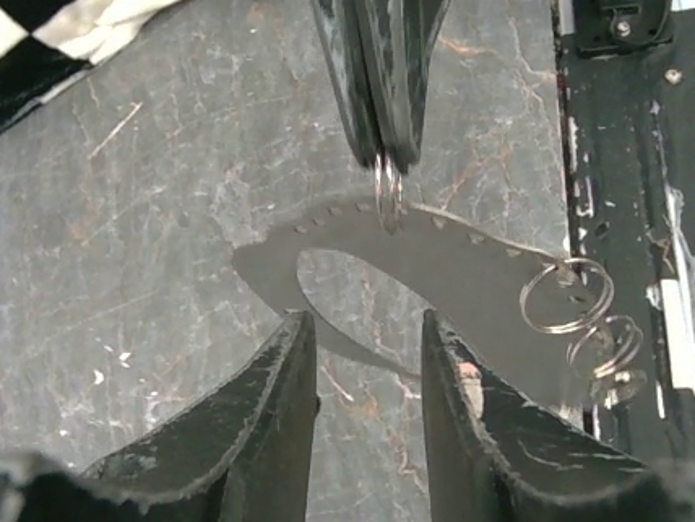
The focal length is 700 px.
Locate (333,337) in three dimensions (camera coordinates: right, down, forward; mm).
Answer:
(-9, 53, 494)

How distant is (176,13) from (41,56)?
13.0 centimetres

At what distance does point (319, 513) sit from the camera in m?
0.45

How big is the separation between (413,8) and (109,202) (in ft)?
1.67

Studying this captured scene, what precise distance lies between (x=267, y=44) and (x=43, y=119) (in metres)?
0.23

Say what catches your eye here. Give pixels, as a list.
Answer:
- keyring (390,194)

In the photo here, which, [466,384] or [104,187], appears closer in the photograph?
[466,384]

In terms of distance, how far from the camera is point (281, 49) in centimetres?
61.9

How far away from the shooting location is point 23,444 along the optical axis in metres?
0.54

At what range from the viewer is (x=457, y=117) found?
537 mm

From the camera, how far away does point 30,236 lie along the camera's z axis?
0.62 meters

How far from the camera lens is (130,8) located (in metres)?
0.66

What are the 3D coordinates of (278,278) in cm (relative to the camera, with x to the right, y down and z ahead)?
(-5.0, 1.3, 52.0)

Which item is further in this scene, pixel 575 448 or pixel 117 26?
pixel 117 26

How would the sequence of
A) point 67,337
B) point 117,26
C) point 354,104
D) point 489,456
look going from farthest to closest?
point 117,26
point 67,337
point 354,104
point 489,456

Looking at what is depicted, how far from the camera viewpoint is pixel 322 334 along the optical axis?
49.7 cm

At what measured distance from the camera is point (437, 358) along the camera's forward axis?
11.9cm

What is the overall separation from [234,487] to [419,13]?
0.372 ft
